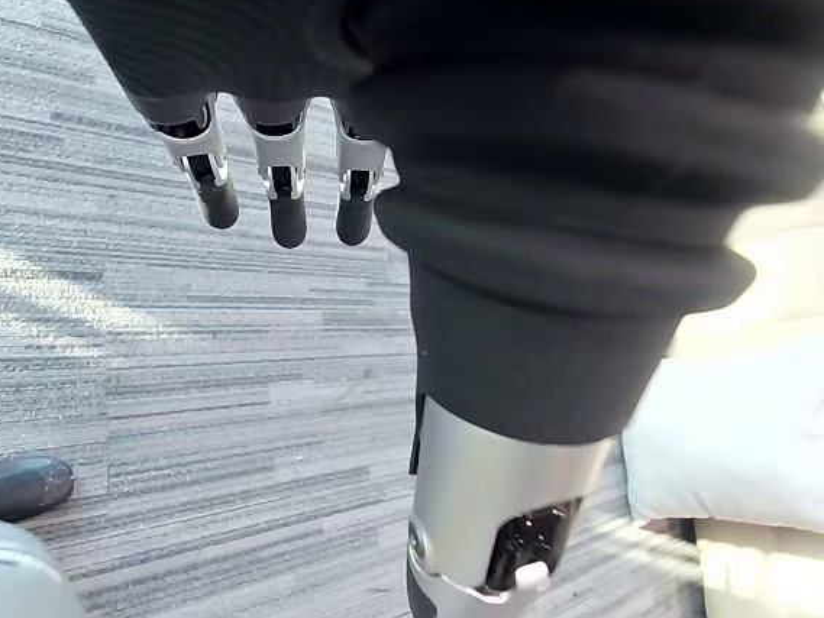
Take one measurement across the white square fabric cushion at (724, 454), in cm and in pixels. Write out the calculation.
Actual size ≈ 34.7 cm
Edge pixels: (724, 356), (724, 518)
Size in the image = 518 - 356 = 162 px
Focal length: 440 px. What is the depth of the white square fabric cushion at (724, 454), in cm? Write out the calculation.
Depth = focal length · actual size / size in the image = 440 · 34.7 / 162 = 94.2 cm
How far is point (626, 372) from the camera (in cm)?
6.3
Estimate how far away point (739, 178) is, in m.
0.052
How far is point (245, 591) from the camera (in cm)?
61.9
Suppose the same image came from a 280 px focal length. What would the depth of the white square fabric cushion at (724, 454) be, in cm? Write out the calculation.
Depth = focal length · actual size / size in the image = 280 · 34.7 / 162 = 60.0 cm
